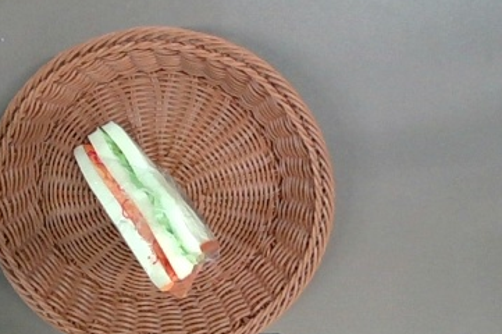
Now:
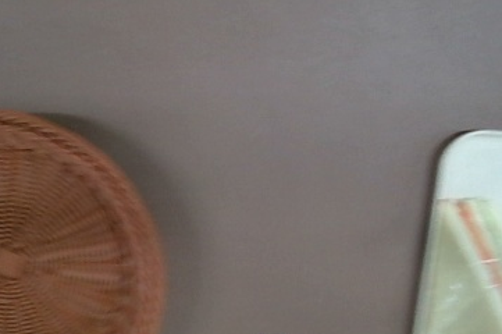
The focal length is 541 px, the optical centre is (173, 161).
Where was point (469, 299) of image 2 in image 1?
out of view
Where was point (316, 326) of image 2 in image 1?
[477, 191]
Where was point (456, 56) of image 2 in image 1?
out of view
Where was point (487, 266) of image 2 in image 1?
out of view
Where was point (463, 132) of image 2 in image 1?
out of view
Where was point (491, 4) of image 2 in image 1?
out of view
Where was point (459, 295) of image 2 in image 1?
out of view
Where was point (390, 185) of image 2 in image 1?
out of view
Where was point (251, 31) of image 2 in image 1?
out of view
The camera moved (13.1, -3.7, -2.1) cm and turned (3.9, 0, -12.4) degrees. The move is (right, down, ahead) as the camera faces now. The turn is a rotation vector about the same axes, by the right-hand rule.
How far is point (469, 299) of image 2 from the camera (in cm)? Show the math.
In image 1: out of view, so can't triangulate
Depth by eye ≈ 49.9 cm
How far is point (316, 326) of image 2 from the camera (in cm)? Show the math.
In image 1: (477, 191)
Lens distortion: small
Corrected for the turn = (477, 191) rotated by (-3.9, 0, 12.4) degrees = (462, 293)
Parallax in x = 462 - 316 = 146 px
Pixels from centre = 462 - 173 = 289 px
Depth = (focal length · move right - pixels from centre · move ahead) / parallax = (541 · 13.1 - 289 · (-2.1)) / 146 = (7087.1 - (-606.9)) / 146 = 7694 / 146 = 52.7 cm
